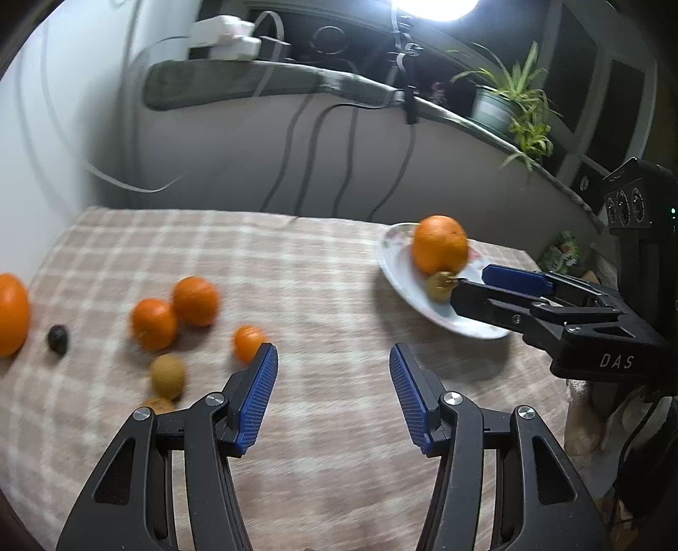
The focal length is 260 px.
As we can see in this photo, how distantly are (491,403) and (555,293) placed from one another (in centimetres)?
11.1

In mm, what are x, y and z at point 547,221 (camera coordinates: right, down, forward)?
(660, -188, 593)

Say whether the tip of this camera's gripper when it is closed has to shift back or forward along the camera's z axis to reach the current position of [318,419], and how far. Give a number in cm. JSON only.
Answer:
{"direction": "forward", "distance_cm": 2.2}

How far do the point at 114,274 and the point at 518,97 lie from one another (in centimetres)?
75.4

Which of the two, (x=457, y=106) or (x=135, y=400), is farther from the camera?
(x=457, y=106)

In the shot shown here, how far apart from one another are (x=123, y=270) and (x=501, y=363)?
0.39 meters

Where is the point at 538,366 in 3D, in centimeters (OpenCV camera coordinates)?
(24.3, 10.0, 22.7)

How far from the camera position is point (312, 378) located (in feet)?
0.57

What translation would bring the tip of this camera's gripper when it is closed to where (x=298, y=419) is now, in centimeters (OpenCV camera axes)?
(-2.3, 5.3, 1.9)

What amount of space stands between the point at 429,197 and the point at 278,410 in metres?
0.49

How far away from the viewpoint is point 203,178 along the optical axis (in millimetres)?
385

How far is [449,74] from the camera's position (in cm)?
81.9

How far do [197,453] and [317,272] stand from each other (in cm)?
21.3

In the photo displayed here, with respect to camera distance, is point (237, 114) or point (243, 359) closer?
point (243, 359)

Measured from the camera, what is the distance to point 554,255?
0.65 m

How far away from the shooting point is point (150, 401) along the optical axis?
0.365ft

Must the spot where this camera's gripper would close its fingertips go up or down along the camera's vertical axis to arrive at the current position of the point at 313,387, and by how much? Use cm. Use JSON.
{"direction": "down", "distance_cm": 3.8}

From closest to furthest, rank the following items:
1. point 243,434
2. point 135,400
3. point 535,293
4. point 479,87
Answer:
1. point 243,434
2. point 135,400
3. point 535,293
4. point 479,87

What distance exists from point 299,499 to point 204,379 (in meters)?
0.10

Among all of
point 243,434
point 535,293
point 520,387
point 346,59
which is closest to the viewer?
point 243,434

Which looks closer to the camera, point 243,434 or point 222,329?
point 243,434

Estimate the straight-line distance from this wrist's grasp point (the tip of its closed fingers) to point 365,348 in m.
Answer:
0.08

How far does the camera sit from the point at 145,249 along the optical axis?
0.22 metres

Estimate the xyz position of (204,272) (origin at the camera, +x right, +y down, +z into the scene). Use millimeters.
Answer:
(-118, -9, 218)

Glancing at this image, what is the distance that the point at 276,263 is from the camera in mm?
251

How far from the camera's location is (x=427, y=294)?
0.26 m

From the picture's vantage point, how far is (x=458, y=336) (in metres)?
0.24
